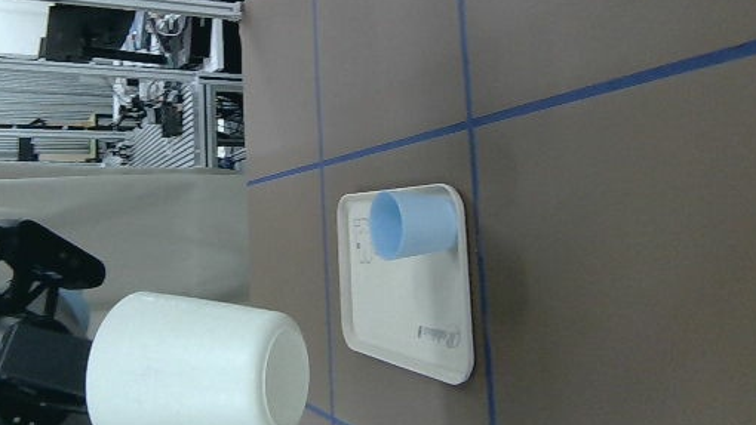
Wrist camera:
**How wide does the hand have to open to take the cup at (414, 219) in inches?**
3.8

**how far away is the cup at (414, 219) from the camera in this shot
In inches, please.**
28.4

